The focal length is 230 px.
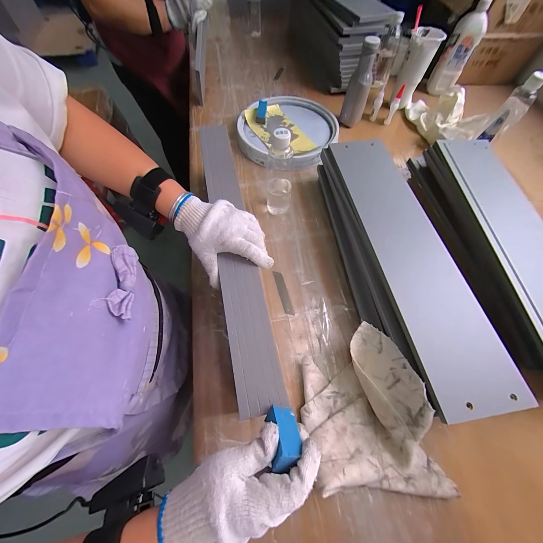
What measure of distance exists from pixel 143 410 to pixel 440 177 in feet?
2.71

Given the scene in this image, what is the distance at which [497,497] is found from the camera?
0.34 metres

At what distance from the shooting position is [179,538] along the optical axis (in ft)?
0.64

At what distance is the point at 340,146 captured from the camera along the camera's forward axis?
0.56 metres

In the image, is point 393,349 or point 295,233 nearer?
point 393,349

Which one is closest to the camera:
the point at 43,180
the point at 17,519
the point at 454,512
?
the point at 43,180

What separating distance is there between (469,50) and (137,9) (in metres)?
1.03

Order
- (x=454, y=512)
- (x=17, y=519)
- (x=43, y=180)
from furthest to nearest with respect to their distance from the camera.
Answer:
(x=17, y=519) > (x=454, y=512) > (x=43, y=180)

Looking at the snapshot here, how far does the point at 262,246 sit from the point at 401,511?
17.26 inches

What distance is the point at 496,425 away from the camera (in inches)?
15.02

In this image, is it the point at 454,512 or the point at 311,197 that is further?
the point at 311,197

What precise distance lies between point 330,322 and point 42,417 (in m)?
0.40

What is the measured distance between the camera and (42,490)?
0.32m

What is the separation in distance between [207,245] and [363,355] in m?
0.32

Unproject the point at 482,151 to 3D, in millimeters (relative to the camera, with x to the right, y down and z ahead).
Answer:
(527, -299, 571)

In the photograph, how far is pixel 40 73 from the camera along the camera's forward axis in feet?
0.79

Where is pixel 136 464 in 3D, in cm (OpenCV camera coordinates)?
(-15.0, 21.5, 25.5)

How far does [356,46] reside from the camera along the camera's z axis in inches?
28.45

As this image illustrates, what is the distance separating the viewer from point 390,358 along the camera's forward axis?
362mm

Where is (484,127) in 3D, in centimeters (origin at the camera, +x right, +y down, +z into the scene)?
(59.0, -39.8, 63.5)

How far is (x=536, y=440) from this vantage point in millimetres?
378

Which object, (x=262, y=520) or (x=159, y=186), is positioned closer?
(x=262, y=520)

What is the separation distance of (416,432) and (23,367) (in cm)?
43.2
